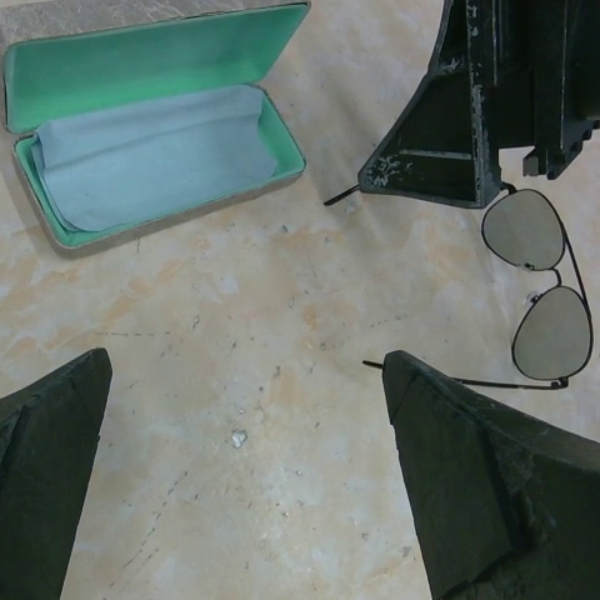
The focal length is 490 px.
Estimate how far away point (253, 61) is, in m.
0.288
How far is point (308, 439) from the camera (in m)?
0.270
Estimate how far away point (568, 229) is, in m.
0.418
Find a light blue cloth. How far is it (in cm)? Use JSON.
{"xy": [135, 163], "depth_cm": 27.1}
